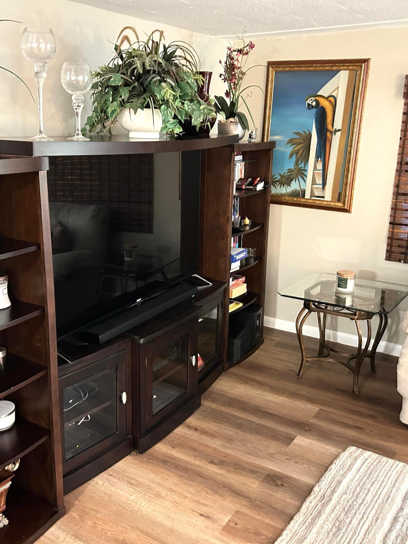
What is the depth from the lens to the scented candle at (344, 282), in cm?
347.3
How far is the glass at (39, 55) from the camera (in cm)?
206.2
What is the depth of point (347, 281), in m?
3.415
